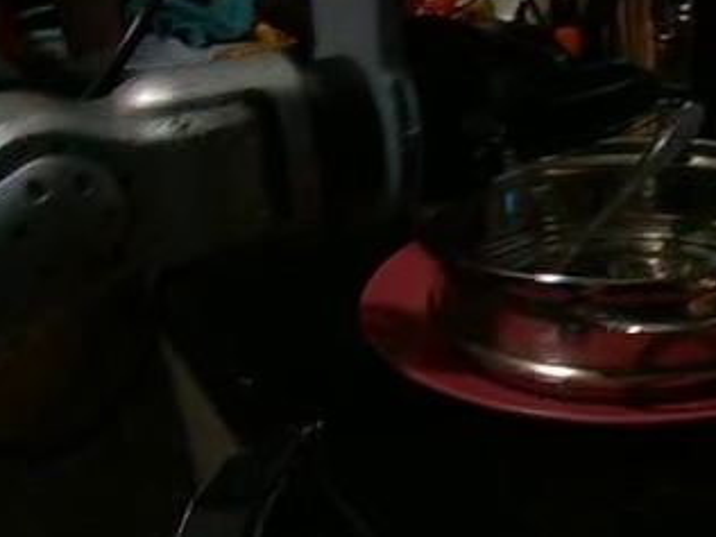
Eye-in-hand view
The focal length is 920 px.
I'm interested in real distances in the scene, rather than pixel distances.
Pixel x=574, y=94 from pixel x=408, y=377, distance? Approx. 4.4 inches.
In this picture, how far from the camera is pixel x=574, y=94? Approx. 12.3 inches.
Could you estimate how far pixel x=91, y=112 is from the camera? Approx. 10.3 inches.
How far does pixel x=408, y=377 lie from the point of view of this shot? Approx. 12.4 inches.
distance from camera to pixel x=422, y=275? Approx. 15.2 inches.
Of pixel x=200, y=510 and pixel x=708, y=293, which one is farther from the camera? Pixel x=708, y=293.
